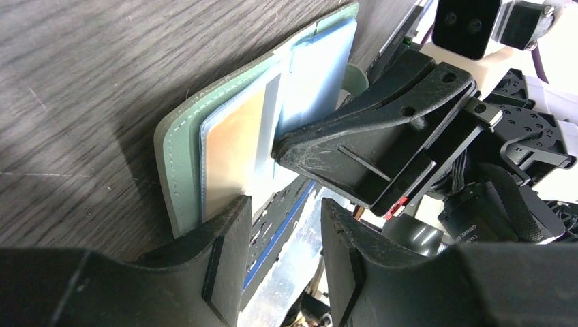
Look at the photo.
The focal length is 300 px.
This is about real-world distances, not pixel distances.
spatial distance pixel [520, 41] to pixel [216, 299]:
22.0 centimetres
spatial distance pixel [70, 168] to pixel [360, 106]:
14.6 centimetres
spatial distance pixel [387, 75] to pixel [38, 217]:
18.5 centimetres
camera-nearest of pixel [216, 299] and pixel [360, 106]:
pixel [216, 299]
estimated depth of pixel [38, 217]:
6.5 centimetres
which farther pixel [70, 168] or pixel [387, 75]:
pixel [387, 75]
